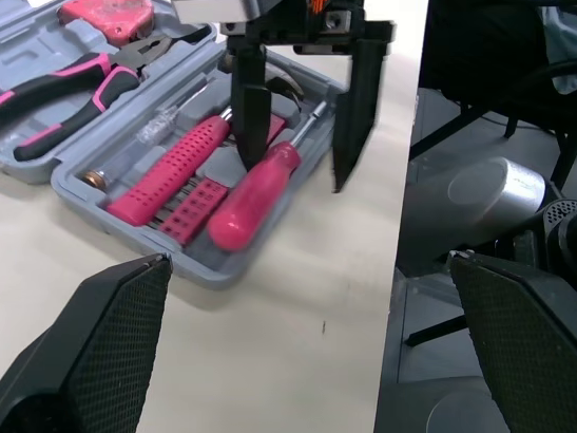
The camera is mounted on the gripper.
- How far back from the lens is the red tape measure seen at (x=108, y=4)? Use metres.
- 0.333 m.
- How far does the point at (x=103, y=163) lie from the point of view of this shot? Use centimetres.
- 24.5 cm.
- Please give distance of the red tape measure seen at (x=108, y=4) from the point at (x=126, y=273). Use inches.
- 13.0 in.
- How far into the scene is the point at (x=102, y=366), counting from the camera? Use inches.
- 2.5 in.
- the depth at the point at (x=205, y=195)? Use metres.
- 0.237 m.
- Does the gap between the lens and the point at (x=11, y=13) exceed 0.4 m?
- Nope.
